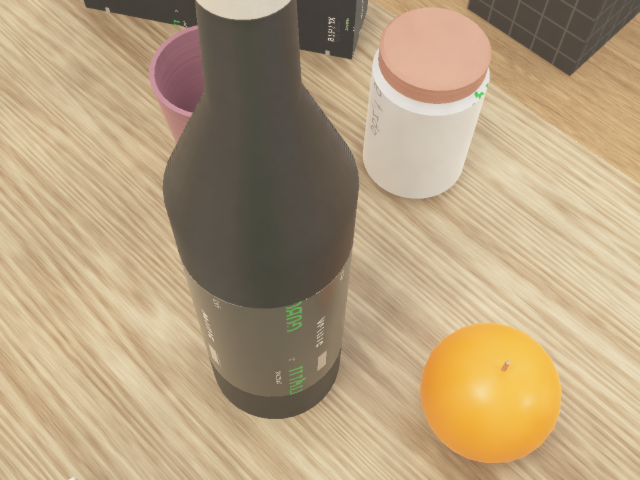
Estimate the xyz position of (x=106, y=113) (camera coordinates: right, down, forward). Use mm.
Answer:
(-152, -90, 550)

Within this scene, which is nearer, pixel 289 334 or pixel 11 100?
pixel 289 334

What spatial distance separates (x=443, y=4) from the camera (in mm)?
1691

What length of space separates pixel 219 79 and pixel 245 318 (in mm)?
121

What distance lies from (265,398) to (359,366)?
2.82 inches

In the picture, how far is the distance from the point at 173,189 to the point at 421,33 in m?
0.216

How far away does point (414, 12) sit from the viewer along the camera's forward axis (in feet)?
1.474

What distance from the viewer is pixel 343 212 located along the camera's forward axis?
28.8cm

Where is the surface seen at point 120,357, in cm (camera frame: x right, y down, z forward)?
(-11.8, 7.0, 45.9)

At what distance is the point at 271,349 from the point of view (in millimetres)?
350

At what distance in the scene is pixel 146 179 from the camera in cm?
52.3

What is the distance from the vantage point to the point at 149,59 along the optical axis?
576 mm

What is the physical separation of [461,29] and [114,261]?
0.255 metres

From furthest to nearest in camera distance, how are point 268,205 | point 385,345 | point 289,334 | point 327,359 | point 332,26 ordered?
point 332,26 → point 385,345 → point 327,359 → point 289,334 → point 268,205

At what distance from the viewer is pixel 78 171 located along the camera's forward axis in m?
0.525

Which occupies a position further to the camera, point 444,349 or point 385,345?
point 385,345

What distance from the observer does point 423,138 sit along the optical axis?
0.456 meters
